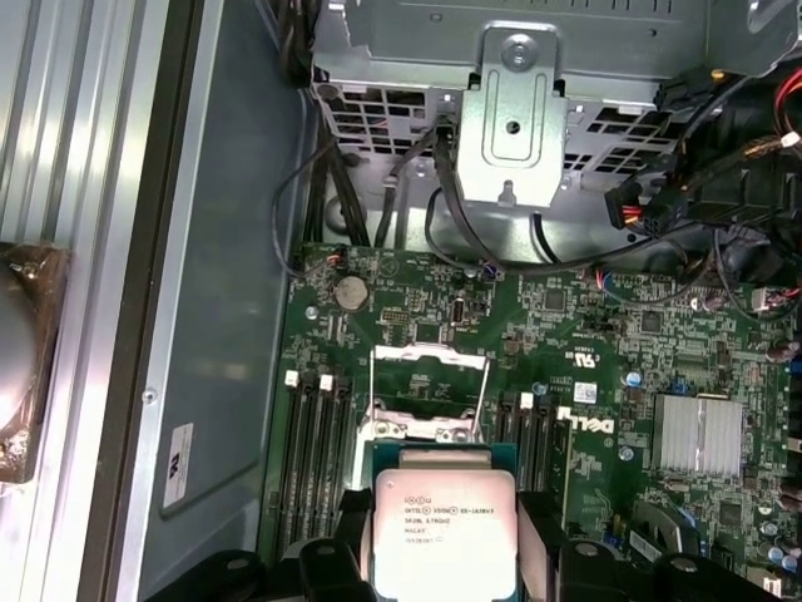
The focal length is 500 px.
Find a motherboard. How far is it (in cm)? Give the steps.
Position in the image: (642, 410)
Opposite edges: (275, 401), (786, 436)
Apparent size = sqrt((786 - 275)^2 + (436 - 401)^2) = 512 px
Real size ≈ 30.2 cm
Depth = focal length * real size / apparent size = 500 * 30.2 / 512 = 29.5 cm
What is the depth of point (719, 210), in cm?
23.5
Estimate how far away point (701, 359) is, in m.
0.291
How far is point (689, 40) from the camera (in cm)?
22.5
